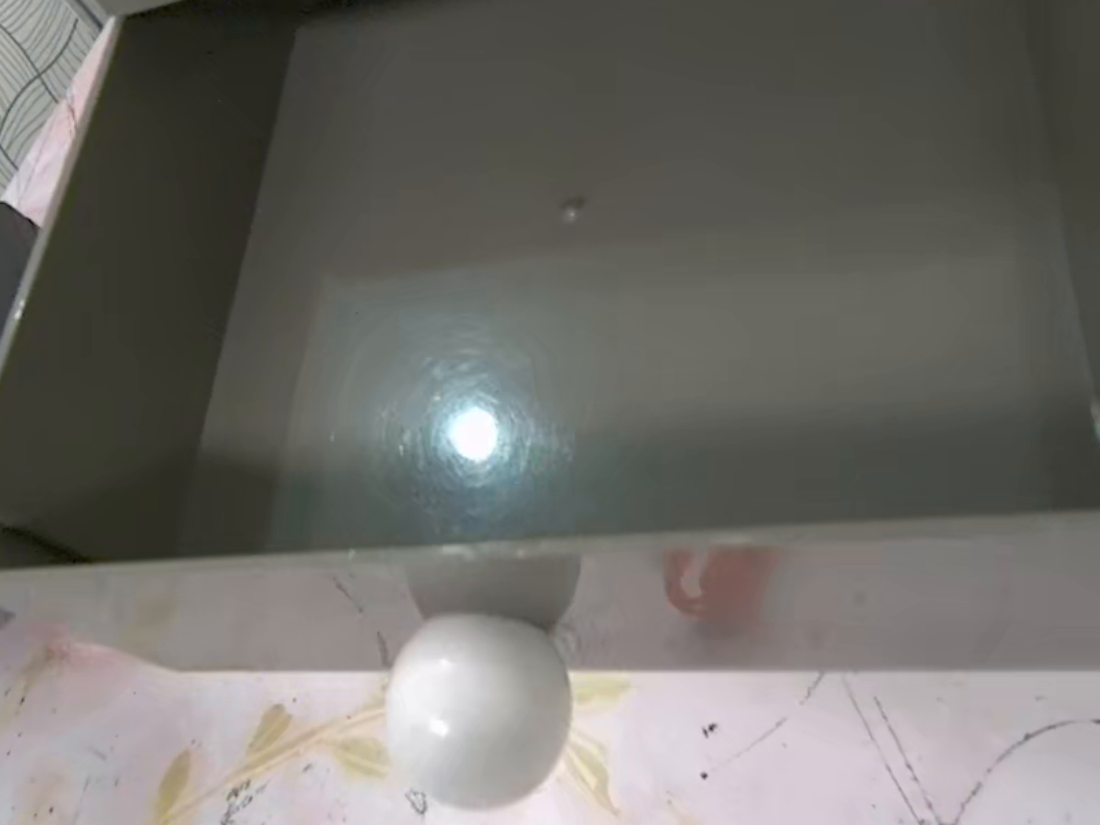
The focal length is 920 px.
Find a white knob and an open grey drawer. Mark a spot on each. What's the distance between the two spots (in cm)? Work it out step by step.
White knob: pixel (479, 707), depth ≈ 13.3 cm
Open grey drawer: pixel (925, 591), depth ≈ 11.5 cm
Difference across the image ≈ 5.9 cm
Depth difference = 13.3 - 11.5 = 1.8 cm
Distance = √(difference across the image² + depth difference²) = √(5.9² + 1.8²) = 6.2 cm
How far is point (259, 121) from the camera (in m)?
0.252
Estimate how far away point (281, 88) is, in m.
0.261
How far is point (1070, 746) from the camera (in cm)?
26.1
